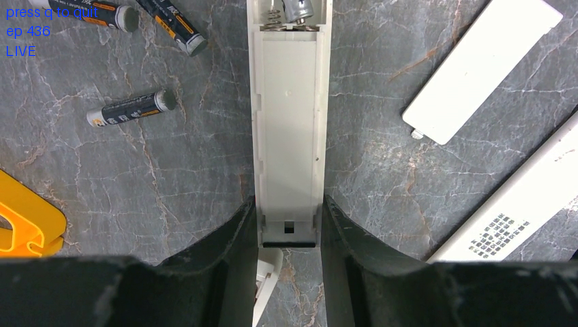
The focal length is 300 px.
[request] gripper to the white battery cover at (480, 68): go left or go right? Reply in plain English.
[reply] That's right.
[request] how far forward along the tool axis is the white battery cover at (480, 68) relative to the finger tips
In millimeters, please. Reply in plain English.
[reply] 22 mm forward.
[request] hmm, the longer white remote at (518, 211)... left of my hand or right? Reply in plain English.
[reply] Right.
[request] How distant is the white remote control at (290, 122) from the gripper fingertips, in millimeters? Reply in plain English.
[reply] Looks like 51 mm.
